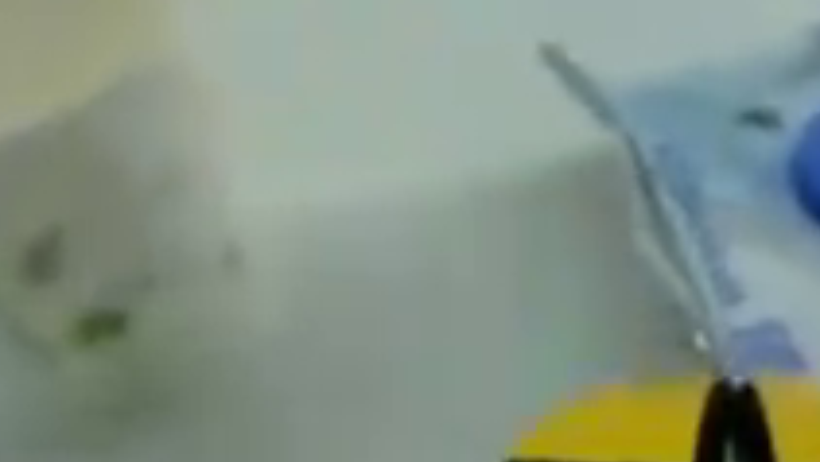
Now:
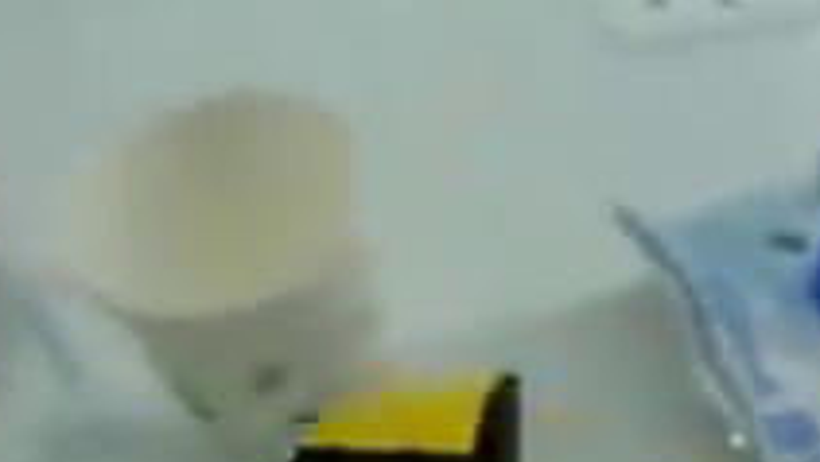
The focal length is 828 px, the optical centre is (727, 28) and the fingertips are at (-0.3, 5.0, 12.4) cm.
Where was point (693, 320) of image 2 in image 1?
[647, 198]
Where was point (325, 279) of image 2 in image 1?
[82, 110]
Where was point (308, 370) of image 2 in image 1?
[101, 243]
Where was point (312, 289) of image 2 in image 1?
[68, 122]
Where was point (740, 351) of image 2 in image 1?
[698, 241]
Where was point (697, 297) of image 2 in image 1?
[651, 172]
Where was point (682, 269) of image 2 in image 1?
[635, 140]
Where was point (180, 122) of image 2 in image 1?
out of view
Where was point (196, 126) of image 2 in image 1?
out of view
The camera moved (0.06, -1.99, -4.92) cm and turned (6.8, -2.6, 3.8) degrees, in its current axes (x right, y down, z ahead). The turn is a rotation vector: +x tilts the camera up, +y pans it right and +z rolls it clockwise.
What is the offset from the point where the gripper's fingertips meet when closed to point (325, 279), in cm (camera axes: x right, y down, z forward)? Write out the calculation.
In image 1: (82, 110)
Lens distortion: too large to triangulate
Depth by eye ≈ 13.5 cm
Right of the camera ≈ -7.4 cm
Down from the camera ≈ 4.7 cm
From the fingertips = (right, down, depth) − fingertips = (-7.4, 4.7, 13.5) − (-0.3, 5.0, 12.4) = (-7.1, -0.3, 1.1) cm
Between the fingers? no
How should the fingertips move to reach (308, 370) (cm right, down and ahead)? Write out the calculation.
In image 1: (101, 243)
Lens distortion: too large to triangulate
Depth by eye ≈ 13.8 cm
Right of the camera ≈ -8.3 cm
Down from the camera ≈ 6.8 cm
From the fingertips = (right, down, depth) − fingertips = (-8.3, 6.8, 13.8) − (-0.3, 5.0, 12.4) = (-8.0, 1.8, 1.4) cm
Between the fingers? no
